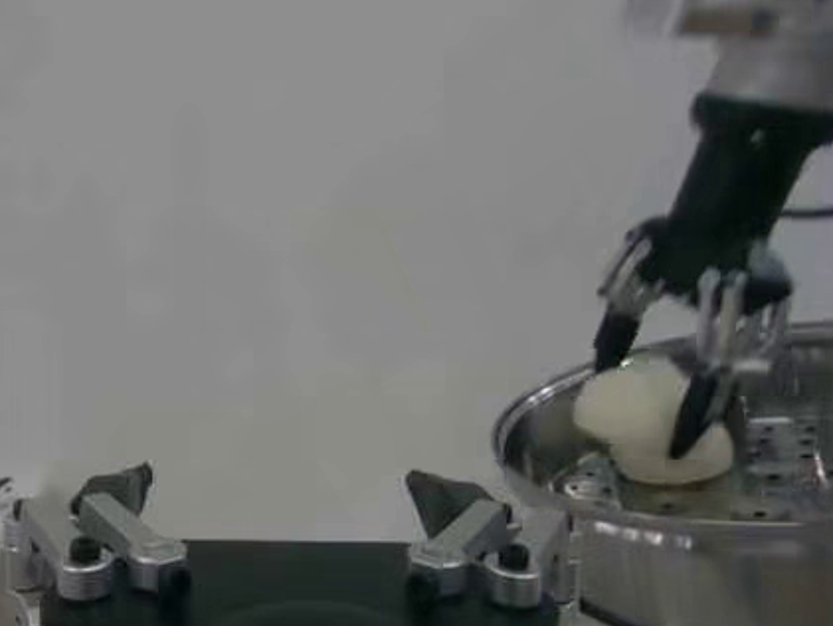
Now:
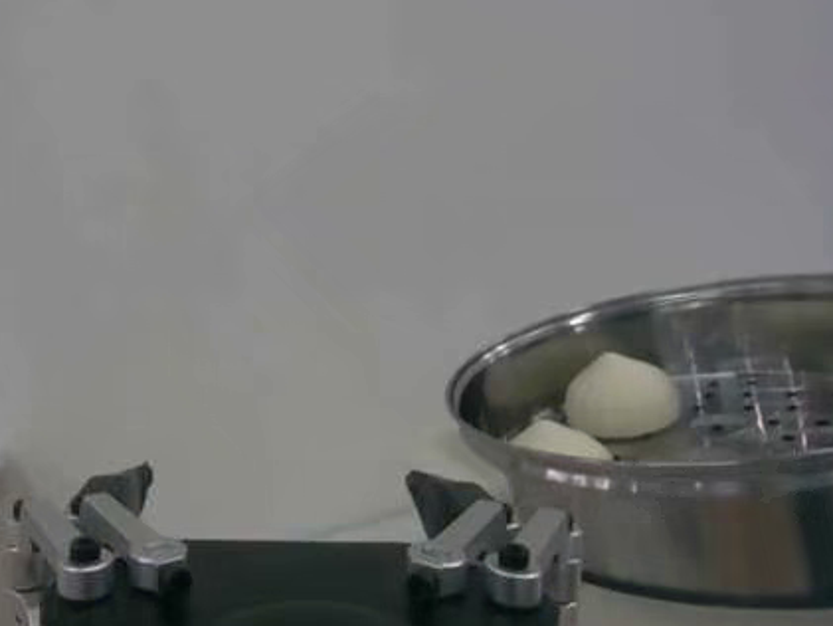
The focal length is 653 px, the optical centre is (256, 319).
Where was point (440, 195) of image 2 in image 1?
[481, 234]
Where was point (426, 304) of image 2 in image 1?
[468, 342]
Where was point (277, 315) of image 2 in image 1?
[319, 353]
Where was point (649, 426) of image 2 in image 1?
[701, 473]
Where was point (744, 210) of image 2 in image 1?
[797, 248]
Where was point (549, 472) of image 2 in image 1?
[599, 524]
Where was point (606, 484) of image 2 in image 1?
[658, 538]
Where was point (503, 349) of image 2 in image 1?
[548, 392]
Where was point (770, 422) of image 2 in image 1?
[832, 473]
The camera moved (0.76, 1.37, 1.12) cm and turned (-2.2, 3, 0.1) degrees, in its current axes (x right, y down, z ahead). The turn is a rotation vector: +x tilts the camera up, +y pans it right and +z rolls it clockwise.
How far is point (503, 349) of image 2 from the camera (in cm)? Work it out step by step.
Match in image 1: (548, 392)
Lens distortion: small
With the camera's turn undone = (548, 392) rotated by (2.2, -3, -0.1) degrees = (507, 365)
Disparity in y = 365 − 349 = 16 px
Pixels from centre = 365 − 319 = 46 px
Depth = (focal length × move down − pixels from centre × move ahead) / disparity = (653 × 1.37 − 46 × 1.12) / 16 = (894.61 − 51.52) / 16 = 843.09 / 16 = 52.7 cm
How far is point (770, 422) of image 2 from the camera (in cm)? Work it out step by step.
Match in image 1: (832, 473)
Lens distortion: too large to triangulate
Depth ≈ 43.3 cm
